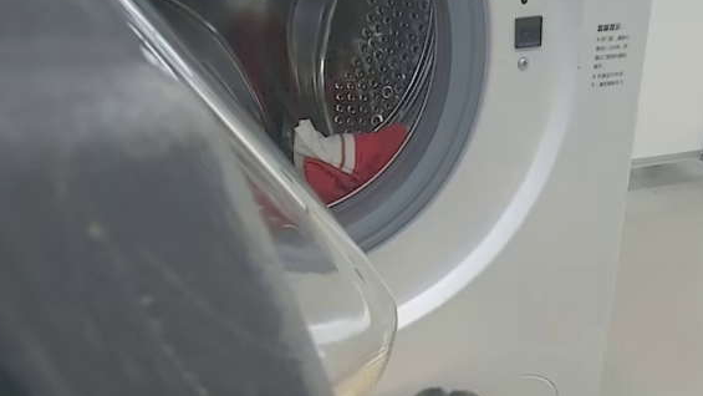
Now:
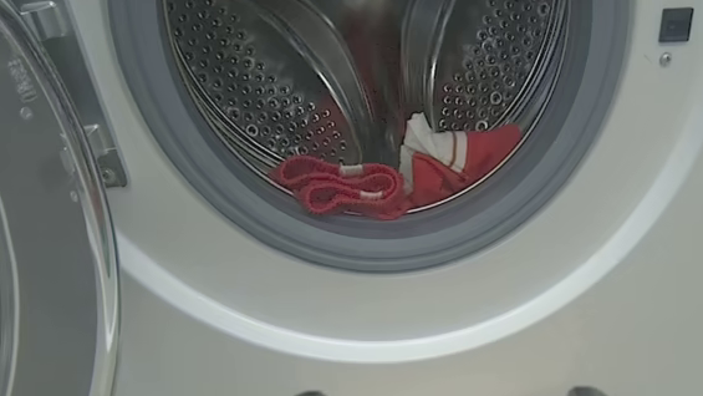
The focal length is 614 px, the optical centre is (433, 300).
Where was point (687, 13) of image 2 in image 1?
[537, 20]
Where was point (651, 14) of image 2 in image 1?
[504, 23]
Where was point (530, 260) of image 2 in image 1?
[421, 254]
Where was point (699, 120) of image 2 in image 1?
[559, 116]
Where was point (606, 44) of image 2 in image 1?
[466, 52]
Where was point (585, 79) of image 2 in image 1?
[451, 85]
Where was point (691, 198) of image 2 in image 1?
[559, 187]
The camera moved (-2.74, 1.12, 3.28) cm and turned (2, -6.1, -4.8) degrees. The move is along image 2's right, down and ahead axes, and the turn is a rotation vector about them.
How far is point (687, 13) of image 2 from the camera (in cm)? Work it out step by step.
Same point in image 1: (537, 20)
Lens distortion: small
Corrected for the turn = (537, 20) rotated by (-2, 6.1, 4.8) degrees = (626, 51)
Disparity in x = 626 - 687 = -61 px
Pixels from centre = 626 - 433 = 193 px
Depth = (focal length * move right - pixels from centre * move ahead) / disparity = (614 * (-2.74) - 193 * 3.28) / (-61) = (-1682.36 - 633.04) / (-61) = -2315.4 / (-61) = 38.0 cm
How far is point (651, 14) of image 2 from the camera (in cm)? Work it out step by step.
Same point in image 1: (504, 23)
Lens distortion: small
Corrected for the turn = (504, 23) rotated by (-2, 6.1, 4.8) degrees = (592, 53)
Disparity in x = 592 - 651 = -59 px
Pixels from centre = 592 - 433 = 159 px
Depth = (focal length * move right - pixels from centre * move ahead) / disparity = (614 * (-2.74) - 159 * 3.28) / (-59) = (-1682.36 - 521.52) / (-59) = -2203.88 / (-59) = 37.4 cm
